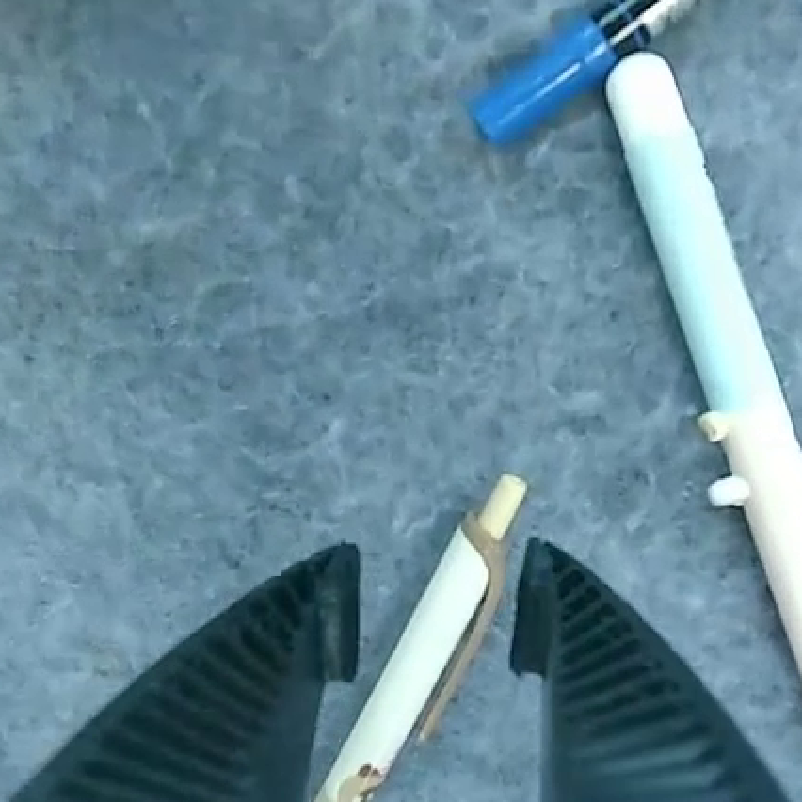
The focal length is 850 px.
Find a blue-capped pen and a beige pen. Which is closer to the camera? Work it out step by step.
Blue-capped pen: at (546, 81), depth ~ 14.7 cm
Beige pen: at (430, 667), depth ~ 16.7 cm
Compare the depths: 14.7 < 16.7
Closer: blue-capped pen
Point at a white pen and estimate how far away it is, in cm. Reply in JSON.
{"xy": [740, 411], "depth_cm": 14.7}
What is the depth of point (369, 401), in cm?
16.9
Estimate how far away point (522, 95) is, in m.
0.148
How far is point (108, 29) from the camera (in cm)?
17.1
